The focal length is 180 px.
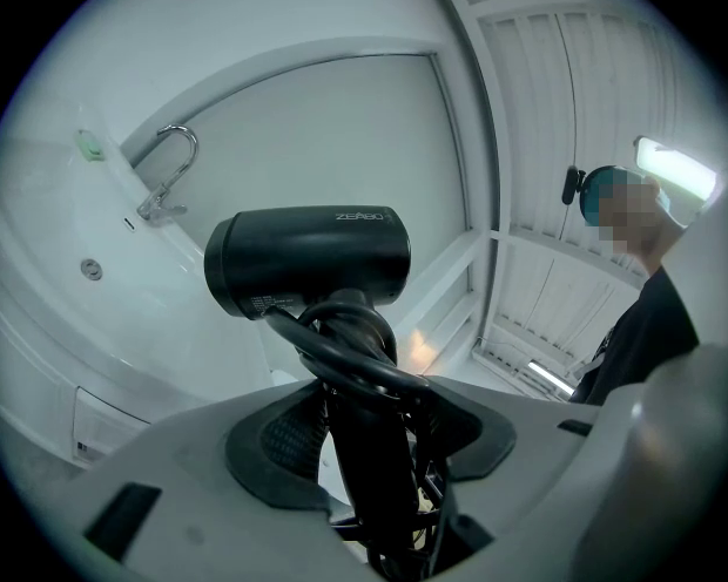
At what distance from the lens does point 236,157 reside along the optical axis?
0.481m

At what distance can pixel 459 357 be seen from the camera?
2835 millimetres

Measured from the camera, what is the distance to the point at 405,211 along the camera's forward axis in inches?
41.59

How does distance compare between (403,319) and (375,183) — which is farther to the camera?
(403,319)

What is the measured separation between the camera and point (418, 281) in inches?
54.69

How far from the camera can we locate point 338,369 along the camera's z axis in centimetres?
7.3

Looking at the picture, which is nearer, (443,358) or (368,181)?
(368,181)

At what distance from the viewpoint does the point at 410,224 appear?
1.126m

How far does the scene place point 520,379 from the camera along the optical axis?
264.5 centimetres

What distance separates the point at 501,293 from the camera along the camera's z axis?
2.109 m

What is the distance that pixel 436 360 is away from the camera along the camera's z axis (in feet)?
8.297

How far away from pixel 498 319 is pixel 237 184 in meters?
3.326

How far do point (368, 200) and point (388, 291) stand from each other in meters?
0.914

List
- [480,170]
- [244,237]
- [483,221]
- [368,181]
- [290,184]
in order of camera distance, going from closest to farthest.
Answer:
[244,237]
[290,184]
[368,181]
[480,170]
[483,221]

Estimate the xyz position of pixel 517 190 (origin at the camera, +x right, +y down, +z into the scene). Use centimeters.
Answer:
(133.4, -88.1, 113.4)

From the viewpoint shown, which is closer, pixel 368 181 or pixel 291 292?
pixel 291 292

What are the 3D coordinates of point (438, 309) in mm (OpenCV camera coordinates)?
(830, 203, 1881)

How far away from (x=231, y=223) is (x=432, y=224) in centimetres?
139.3

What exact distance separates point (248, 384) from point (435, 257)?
1.496m

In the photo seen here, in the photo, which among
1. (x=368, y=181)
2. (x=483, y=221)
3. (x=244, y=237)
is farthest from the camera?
(x=483, y=221)

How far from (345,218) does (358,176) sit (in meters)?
0.873

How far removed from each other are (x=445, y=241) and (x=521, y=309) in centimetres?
170.2

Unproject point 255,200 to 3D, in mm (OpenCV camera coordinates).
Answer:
(-430, -360, 594)
